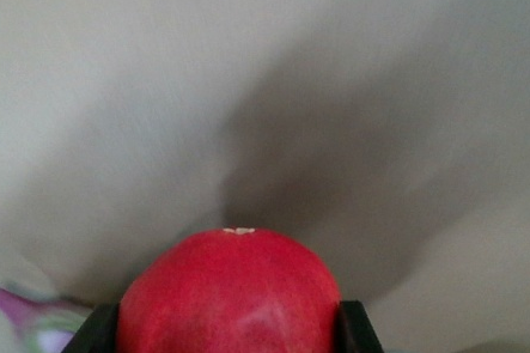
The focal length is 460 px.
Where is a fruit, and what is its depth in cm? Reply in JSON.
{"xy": [226, 332], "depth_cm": 12.2}
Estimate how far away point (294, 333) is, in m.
0.126
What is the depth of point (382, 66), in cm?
16.9
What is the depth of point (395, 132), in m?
0.176
